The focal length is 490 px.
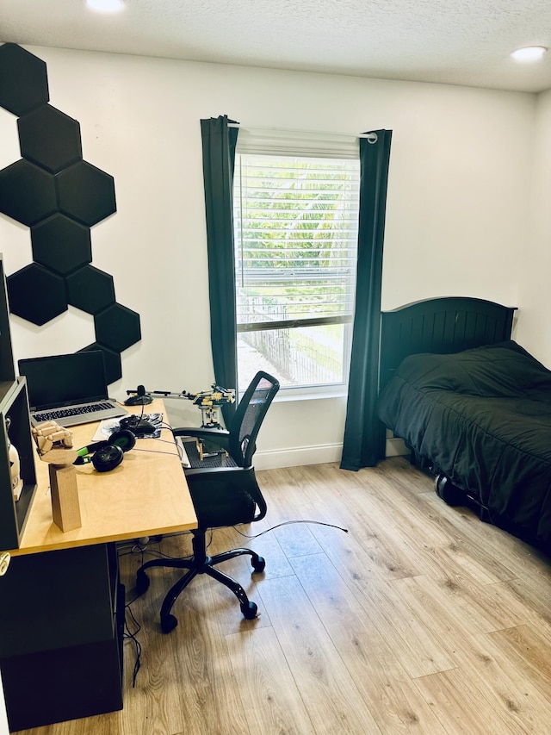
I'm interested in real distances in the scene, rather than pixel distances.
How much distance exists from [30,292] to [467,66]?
2.94 m

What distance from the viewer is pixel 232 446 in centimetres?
238

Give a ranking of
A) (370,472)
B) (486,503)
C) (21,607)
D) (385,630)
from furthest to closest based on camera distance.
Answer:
1. (370,472)
2. (486,503)
3. (385,630)
4. (21,607)

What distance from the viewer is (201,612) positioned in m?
2.18

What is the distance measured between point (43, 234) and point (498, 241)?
10.3ft

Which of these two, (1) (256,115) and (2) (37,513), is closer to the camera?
(2) (37,513)

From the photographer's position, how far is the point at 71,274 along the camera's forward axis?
2891mm

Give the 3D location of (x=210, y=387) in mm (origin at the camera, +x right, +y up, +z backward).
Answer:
(-433, -132, -3289)

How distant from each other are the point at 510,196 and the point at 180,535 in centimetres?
331

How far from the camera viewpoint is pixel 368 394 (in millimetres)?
3562

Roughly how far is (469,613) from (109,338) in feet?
7.91

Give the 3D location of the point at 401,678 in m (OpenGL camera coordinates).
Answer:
(0.47, -1.16, -1.84)

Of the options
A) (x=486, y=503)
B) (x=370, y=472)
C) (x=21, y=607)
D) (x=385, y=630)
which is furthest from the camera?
(x=370, y=472)

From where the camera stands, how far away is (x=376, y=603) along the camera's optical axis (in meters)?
2.23

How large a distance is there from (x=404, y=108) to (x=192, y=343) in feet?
6.94

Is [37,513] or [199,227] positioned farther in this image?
[199,227]

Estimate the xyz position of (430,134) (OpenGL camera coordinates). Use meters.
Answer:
(1.06, 1.60, -3.40)

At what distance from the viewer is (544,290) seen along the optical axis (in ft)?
11.8

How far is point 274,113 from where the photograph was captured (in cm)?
308

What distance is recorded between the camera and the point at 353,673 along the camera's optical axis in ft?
6.11

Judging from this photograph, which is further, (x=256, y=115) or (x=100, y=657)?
(x=256, y=115)

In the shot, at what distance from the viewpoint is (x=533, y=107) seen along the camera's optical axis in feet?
11.7

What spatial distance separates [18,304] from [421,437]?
2.55m
